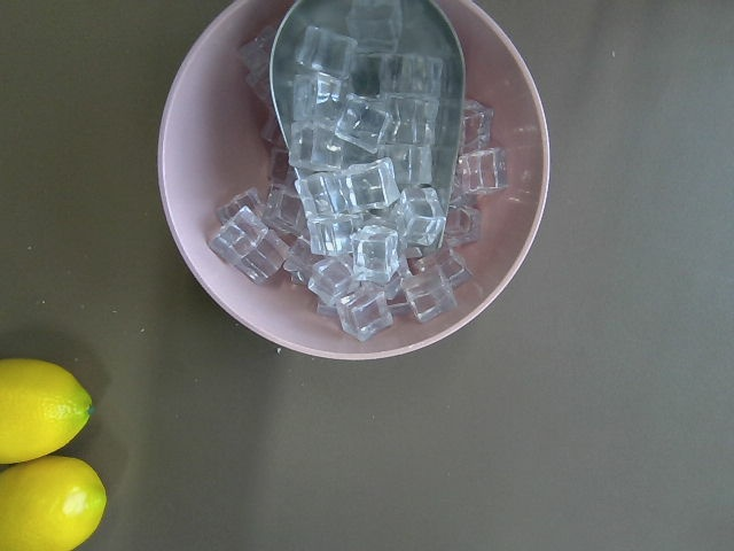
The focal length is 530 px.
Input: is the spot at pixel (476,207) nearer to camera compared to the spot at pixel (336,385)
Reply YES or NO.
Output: YES.
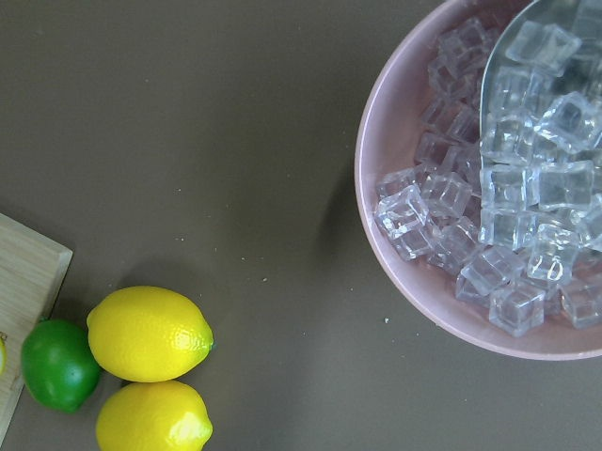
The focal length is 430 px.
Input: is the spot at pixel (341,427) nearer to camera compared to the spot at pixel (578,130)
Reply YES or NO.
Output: NO.
